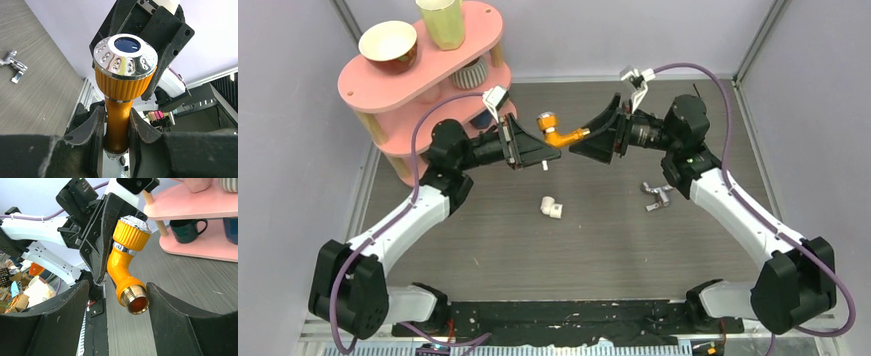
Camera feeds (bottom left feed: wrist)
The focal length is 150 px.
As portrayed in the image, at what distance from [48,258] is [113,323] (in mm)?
320

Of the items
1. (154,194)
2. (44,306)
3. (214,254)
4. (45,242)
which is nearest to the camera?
(44,306)

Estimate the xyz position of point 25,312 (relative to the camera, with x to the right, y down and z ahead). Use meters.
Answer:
(-0.043, 0.021, 0.065)

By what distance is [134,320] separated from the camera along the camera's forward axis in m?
0.49

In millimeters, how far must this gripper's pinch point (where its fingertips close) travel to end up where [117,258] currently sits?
27

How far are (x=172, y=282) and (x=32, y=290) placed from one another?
739 mm

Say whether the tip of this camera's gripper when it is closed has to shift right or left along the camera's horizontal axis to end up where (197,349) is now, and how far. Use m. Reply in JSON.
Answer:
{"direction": "right", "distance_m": 0.034}

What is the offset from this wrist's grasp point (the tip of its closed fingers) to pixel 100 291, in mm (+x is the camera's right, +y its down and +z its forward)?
(-83, 90, 495)

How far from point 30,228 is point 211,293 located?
1.723 ft

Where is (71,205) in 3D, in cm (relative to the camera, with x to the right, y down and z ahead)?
(-7.9, -10.2, 24.0)

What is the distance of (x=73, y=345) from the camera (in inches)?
4.10

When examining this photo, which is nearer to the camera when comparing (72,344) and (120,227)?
(72,344)

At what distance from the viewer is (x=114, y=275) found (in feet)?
0.48

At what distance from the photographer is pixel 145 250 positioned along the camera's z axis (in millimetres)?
684

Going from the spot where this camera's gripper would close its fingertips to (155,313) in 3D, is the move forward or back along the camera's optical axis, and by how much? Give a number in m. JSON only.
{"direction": "back", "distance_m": 0.038}

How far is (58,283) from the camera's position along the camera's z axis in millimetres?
903

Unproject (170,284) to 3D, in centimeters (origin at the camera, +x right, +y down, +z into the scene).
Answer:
(17.6, 6.1, 50.1)

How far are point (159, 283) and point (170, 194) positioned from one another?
315 mm

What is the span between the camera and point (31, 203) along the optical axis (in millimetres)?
648

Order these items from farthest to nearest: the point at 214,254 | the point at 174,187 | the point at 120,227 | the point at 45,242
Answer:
1. the point at 45,242
2. the point at 174,187
3. the point at 214,254
4. the point at 120,227

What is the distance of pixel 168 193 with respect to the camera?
513mm

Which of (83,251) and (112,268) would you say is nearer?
(112,268)

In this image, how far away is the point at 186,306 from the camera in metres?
0.08

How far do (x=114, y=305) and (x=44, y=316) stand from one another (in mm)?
524

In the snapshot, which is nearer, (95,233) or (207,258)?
(95,233)

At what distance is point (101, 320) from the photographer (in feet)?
1.81

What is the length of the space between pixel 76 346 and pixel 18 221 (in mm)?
396
